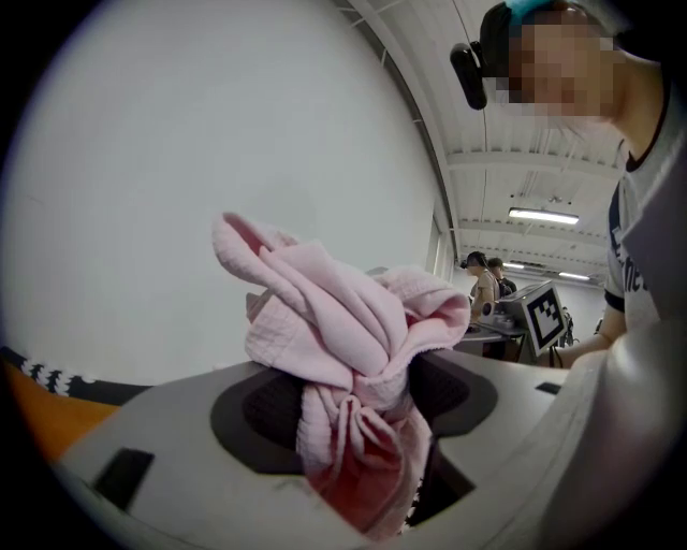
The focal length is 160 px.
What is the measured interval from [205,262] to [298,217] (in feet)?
1.091

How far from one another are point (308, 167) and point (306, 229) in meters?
0.251

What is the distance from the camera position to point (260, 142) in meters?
0.399

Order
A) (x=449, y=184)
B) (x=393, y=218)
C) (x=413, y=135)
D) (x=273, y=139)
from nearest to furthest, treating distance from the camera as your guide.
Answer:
(x=273, y=139) < (x=393, y=218) < (x=413, y=135) < (x=449, y=184)

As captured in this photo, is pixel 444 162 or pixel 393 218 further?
pixel 444 162

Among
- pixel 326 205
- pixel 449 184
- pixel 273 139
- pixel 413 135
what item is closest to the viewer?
pixel 273 139

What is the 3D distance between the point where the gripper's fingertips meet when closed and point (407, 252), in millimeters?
1348

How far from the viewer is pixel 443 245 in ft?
10.500

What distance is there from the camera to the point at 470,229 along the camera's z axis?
2.961 meters

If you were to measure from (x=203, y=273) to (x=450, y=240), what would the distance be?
170.00 inches

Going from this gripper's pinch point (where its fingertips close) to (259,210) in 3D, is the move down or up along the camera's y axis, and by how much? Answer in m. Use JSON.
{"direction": "up", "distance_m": 0.248}

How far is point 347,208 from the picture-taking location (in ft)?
2.405

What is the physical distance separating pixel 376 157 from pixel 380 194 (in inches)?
9.74

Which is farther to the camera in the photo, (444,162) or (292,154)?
(444,162)

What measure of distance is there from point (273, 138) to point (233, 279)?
48.6cm

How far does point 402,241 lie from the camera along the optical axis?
1.234 meters

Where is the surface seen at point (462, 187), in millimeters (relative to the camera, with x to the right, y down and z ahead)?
(1834, -1390, 2102)

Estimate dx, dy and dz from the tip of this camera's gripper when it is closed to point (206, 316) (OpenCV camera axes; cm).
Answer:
(-38.6, 6.0, 23.6)

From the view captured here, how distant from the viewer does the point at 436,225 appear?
283.3cm

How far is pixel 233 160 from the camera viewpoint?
0.352 metres

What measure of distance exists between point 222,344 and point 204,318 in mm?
92

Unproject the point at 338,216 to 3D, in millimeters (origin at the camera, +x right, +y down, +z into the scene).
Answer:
(-40, -256, 695)

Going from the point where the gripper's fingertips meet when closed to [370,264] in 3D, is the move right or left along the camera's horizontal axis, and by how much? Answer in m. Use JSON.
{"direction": "right", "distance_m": 0.124}

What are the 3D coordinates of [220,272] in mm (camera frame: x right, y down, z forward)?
(-343, -4, 373)

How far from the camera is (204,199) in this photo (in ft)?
1.042

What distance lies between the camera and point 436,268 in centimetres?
317.6

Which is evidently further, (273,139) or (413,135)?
(413,135)
